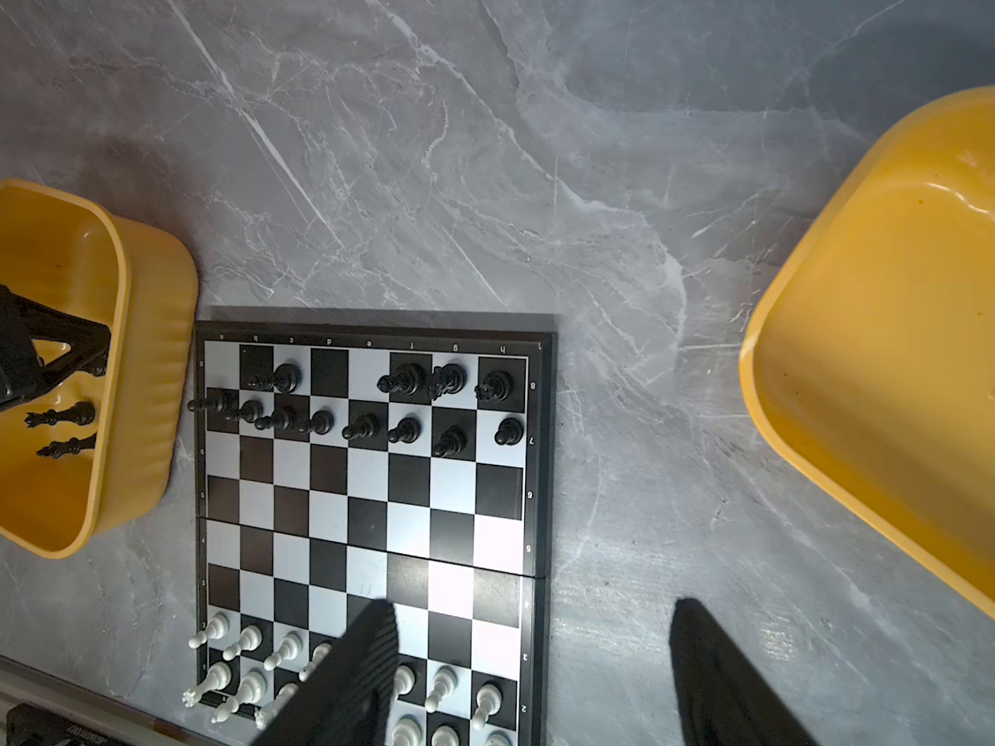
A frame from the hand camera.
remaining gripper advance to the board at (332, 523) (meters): 0.19
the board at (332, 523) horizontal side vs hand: left
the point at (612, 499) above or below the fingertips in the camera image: above
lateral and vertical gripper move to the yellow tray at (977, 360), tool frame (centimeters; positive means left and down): (-23, 2)
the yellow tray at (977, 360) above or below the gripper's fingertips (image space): above
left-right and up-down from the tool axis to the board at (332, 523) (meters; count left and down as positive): (0.14, 0.16)
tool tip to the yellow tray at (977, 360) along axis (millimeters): 147
